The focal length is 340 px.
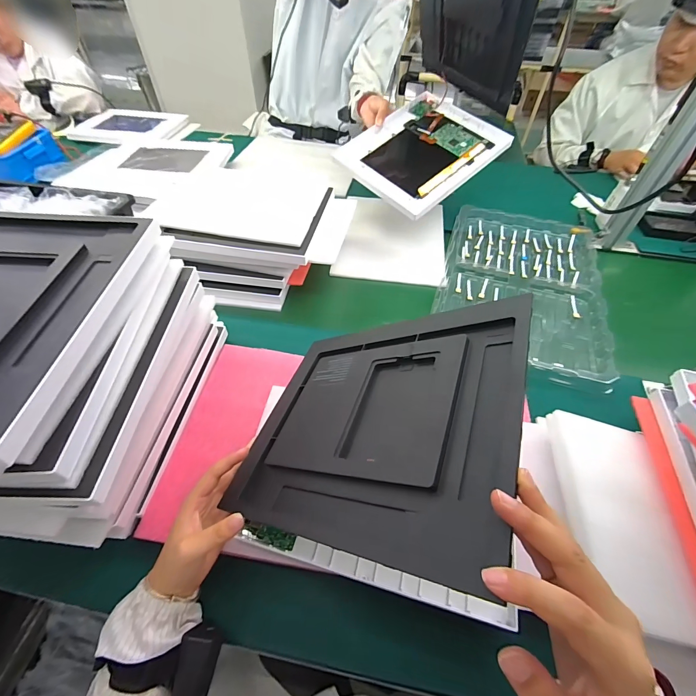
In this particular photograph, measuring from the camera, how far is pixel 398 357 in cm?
37.1

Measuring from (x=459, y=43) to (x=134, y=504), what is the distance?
3.189 ft

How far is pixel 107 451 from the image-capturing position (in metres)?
0.310

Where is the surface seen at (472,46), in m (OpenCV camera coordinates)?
(0.244, -0.594, 0.677)

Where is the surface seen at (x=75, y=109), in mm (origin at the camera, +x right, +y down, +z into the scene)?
(-904, -790, 1140)

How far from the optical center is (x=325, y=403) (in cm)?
38.5

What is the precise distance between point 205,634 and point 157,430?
228 mm

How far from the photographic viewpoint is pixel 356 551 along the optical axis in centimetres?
24.8

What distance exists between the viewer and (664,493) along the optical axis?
40.0 cm

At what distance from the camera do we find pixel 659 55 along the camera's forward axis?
36.10 inches

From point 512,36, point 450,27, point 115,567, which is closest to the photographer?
point 115,567

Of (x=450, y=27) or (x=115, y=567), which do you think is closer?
(x=115, y=567)

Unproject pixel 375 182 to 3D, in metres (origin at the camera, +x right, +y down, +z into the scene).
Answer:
(0.058, -0.346, 0.720)

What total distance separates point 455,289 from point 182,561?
2.029 feet

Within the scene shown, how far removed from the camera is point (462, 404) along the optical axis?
0.288 meters

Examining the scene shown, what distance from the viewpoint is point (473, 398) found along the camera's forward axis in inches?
11.32

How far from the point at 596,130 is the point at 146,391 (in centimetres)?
146.5

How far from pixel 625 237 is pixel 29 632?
185.6 cm

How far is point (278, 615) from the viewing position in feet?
1.241

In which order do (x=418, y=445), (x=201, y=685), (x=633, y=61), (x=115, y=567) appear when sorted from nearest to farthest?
(x=418, y=445) < (x=201, y=685) < (x=115, y=567) < (x=633, y=61)

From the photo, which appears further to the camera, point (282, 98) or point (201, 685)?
point (282, 98)

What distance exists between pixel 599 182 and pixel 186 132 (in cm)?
136.1

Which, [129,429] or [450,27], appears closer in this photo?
[129,429]
